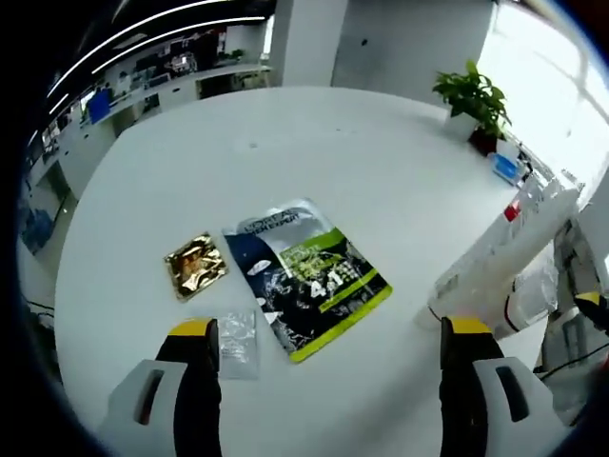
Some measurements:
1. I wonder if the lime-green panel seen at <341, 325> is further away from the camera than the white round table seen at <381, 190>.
no
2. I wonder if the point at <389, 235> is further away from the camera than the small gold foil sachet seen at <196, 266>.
yes
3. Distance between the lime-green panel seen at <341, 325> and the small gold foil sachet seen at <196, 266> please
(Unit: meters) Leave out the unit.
0.156
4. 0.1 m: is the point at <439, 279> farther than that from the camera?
yes
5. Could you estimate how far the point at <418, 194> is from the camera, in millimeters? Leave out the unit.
309
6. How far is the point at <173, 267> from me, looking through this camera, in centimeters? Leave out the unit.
17.2
